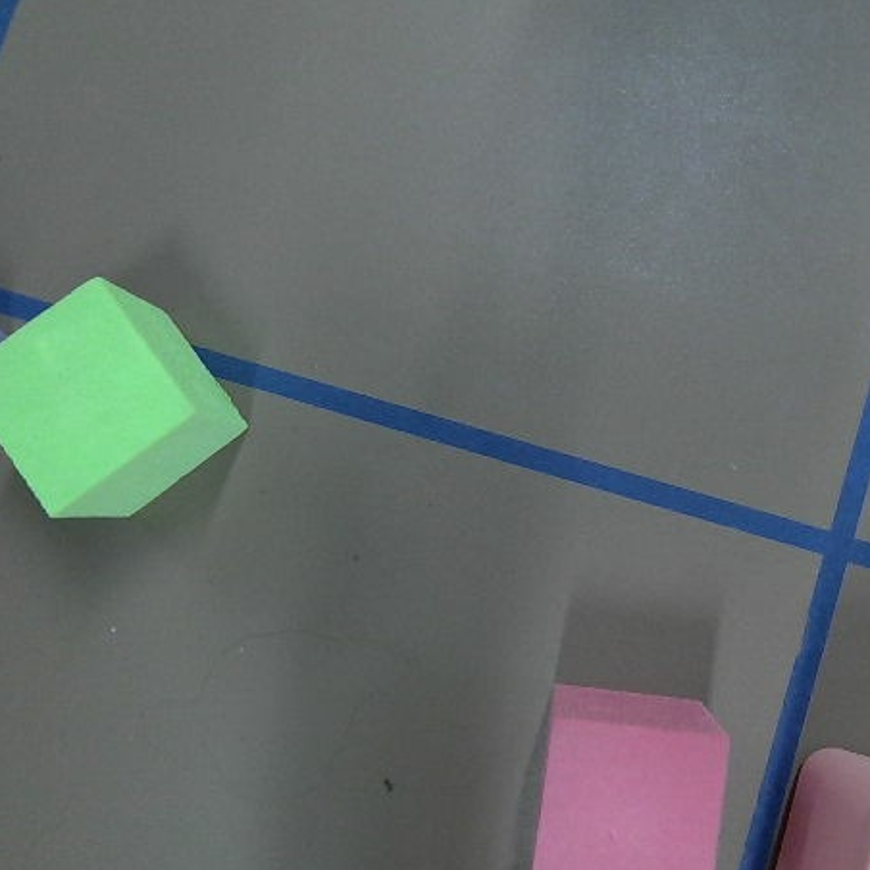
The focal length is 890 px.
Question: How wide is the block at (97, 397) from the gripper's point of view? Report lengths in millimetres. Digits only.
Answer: 75

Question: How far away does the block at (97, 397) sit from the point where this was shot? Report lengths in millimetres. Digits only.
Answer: 304

